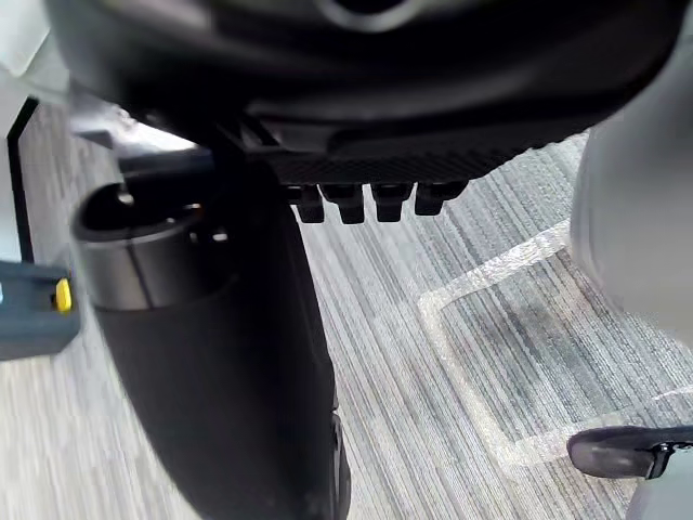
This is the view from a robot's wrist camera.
### distance from camera to pixel 145,64?
The depth is 4.1 cm.

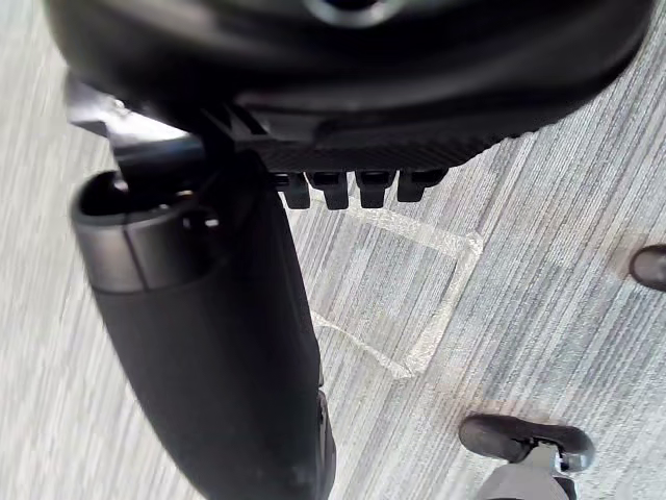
### distance from camera to pixel 272,193?
The depth is 6.4 cm.

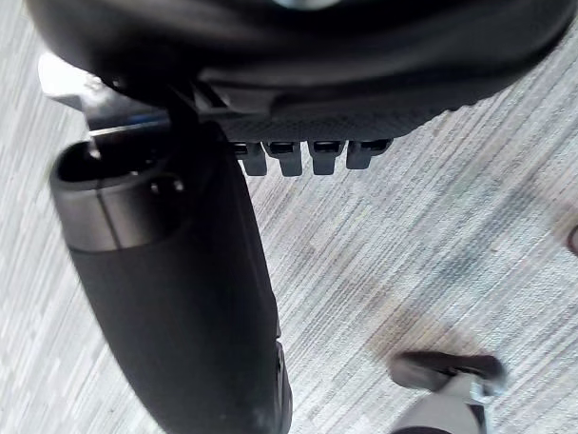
### distance from camera to pixel 368,295?
The depth is 57.1 cm.

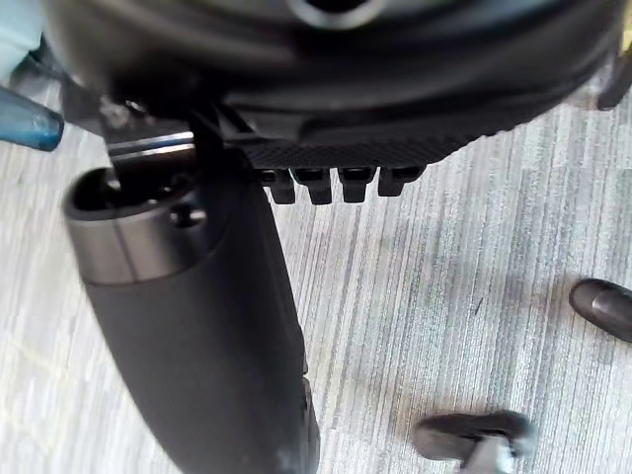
### distance from camera to pixel 52,207?
The depth is 121.1 cm.

